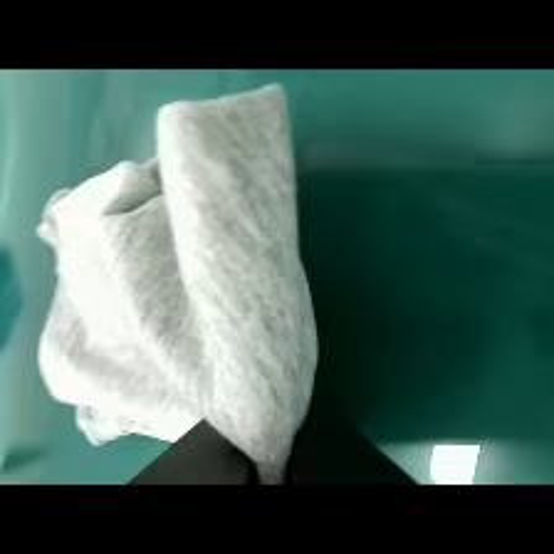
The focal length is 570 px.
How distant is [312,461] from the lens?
0.112 m

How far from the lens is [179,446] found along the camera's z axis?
11.9 centimetres

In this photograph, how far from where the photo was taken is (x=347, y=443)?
0.390ft

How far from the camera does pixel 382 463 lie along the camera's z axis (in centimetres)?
11.0

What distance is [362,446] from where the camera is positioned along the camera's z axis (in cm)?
11.8

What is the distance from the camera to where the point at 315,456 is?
11.4 centimetres
